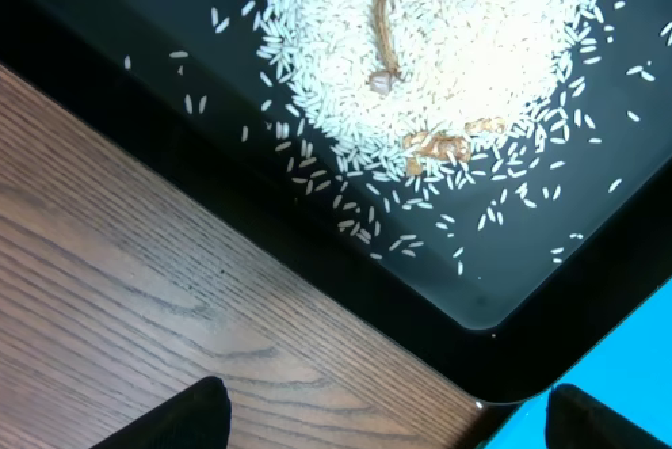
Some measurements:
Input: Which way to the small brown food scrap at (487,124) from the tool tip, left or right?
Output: It's right for the small brown food scrap at (487,124).
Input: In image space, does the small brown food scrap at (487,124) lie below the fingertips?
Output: No.
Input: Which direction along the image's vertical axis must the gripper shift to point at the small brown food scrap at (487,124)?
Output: In the picture, up.
